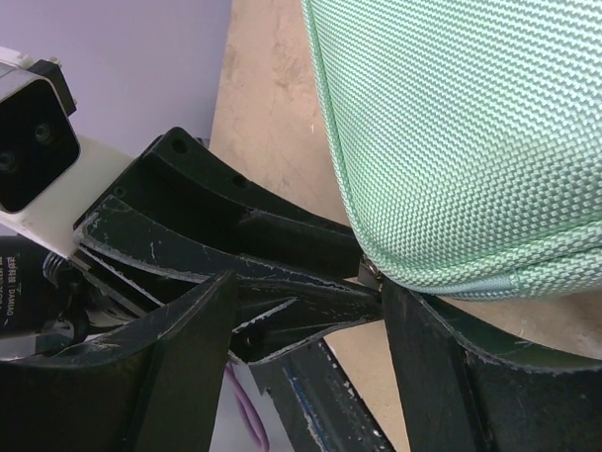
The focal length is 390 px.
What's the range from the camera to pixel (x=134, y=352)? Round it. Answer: That's 7cm.
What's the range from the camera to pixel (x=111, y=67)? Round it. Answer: That's 54cm.
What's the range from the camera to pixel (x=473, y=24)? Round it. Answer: That's 8cm.
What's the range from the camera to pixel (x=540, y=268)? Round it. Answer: That's 8cm.
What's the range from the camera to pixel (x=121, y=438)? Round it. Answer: That's 7cm.
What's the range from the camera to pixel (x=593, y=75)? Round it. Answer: That's 7cm.
